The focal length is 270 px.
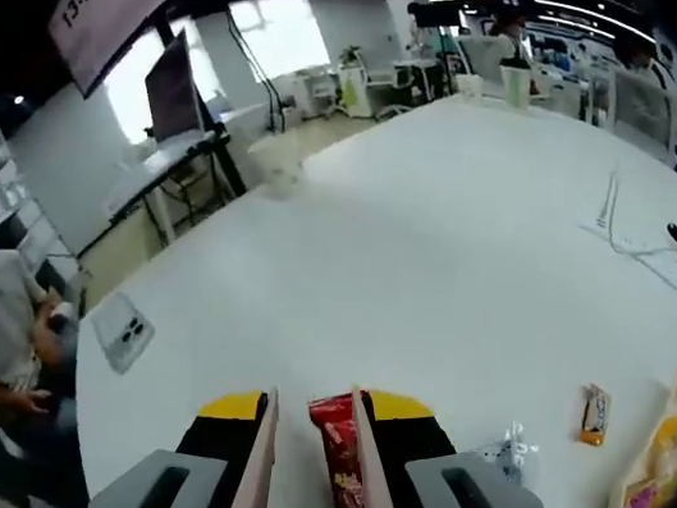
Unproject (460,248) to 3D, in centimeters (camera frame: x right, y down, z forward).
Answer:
(11.3, -0.6, 23.5)

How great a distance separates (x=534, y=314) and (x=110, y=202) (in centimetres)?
66.1

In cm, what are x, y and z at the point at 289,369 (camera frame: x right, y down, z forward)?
(-3.5, 8.4, 18.4)

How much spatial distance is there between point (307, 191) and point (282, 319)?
221 millimetres

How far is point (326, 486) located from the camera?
0.378 ft

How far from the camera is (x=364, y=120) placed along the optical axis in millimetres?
3413

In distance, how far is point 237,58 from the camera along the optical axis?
11.191ft

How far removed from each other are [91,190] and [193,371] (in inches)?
176.31

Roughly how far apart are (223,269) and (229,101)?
455.2cm

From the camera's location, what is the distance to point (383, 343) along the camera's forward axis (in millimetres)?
185

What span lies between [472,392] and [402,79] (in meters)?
3.631

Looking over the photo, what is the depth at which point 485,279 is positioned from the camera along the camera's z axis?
20.3 centimetres

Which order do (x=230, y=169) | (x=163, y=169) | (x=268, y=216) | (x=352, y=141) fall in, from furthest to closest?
(x=230, y=169)
(x=352, y=141)
(x=163, y=169)
(x=268, y=216)

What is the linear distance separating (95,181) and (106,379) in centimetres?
435.5

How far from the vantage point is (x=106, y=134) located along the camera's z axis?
8.456 feet

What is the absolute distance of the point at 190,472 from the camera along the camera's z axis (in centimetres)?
4.3

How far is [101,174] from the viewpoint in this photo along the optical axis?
2750 mm

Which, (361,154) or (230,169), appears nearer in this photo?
(361,154)

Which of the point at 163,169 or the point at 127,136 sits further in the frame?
the point at 127,136

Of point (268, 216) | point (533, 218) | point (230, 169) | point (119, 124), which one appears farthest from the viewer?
point (119, 124)

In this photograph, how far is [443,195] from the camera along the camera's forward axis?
30.4 centimetres

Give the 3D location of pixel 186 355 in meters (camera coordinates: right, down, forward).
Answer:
(-0.140, 0.093, 0.210)

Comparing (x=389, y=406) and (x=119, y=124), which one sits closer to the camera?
(x=389, y=406)
